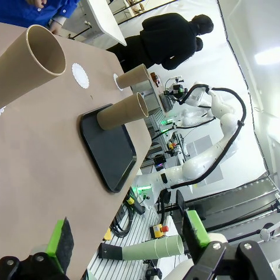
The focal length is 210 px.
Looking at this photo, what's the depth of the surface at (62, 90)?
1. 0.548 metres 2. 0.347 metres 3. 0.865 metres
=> 1
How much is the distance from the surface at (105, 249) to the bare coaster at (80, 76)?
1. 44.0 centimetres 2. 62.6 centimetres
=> 2
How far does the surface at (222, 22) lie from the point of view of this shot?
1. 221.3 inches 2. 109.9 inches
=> 2
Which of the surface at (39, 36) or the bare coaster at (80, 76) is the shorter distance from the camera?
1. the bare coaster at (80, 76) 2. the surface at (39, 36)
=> 2
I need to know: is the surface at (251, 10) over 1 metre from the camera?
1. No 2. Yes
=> 2
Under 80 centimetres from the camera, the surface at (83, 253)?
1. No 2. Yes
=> 2
